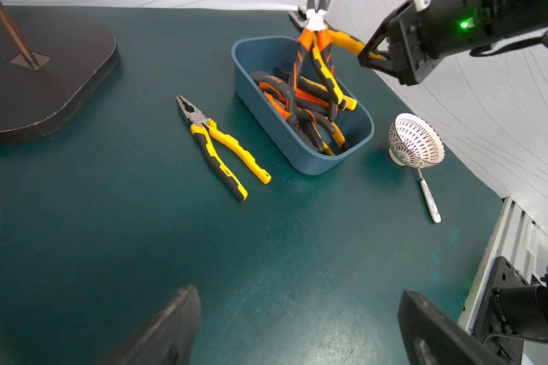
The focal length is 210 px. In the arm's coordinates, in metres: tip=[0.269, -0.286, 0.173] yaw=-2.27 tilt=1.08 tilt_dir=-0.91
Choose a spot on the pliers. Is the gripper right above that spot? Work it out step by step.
Pliers: at (203, 128)
Where the gripper would land: (245, 318)
Error right in the image: about -0.088 m
Error up in the image: about 0.211 m
Image right, in the arm's axes = (cos(yaw), sin(yaw)) = (cos(-2.27), sin(-2.27)) = (-0.644, -0.765)
Image up, in the arm's axes = (-sin(yaw), cos(yaw)) = (0.765, -0.644)
Move = error right * image right + error up * image up = -0.088 * (-0.644, -0.765) + 0.211 * (0.765, -0.644) = (0.218, -0.069) m
Goal = tip + move = (0.269, -0.286) + (0.218, -0.069) = (0.487, -0.355) m
Distance to move = sqrt(0.218^2 + (-0.069)^2) = 0.229 m
Lined up (within 0.02 m)? 0.229 >= 0.02, so no
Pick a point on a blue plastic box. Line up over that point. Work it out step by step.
Blue plastic box: at (264, 53)
Where the gripper would land: (245, 318)
Error right in the image: about -0.024 m, after correcting for the viewing angle (in raw pixels, the point is right of the landing spot)
Error up in the image: about 0.380 m
Image right, in the arm's axes = (cos(yaw), sin(yaw)) = (cos(-2.27), sin(-2.27)) = (-0.644, -0.765)
Image up, in the arm's axes = (-sin(yaw), cos(yaw)) = (0.765, -0.644)
Move = error right * image right + error up * image up = -0.024 * (-0.644, -0.765) + 0.380 * (0.765, -0.644) = (0.306, -0.226) m
Goal = tip + move = (0.269, -0.286) + (0.306, -0.226) = (0.575, -0.512) m
Distance to move = sqrt(0.306^2 + (-0.226)^2) = 0.380 m
Already lined up (within 0.02 m)? 0.380 >= 0.02, so no
